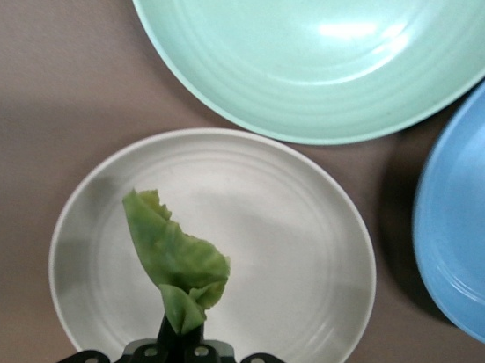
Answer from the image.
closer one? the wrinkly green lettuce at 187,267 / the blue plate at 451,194 The closer one is the wrinkly green lettuce.
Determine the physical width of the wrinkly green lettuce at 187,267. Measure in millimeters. About 27 mm across.
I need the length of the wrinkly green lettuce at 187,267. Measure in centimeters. 5.6 cm or so.
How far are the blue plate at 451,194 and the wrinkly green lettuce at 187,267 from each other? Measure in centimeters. Around 15.6 cm.
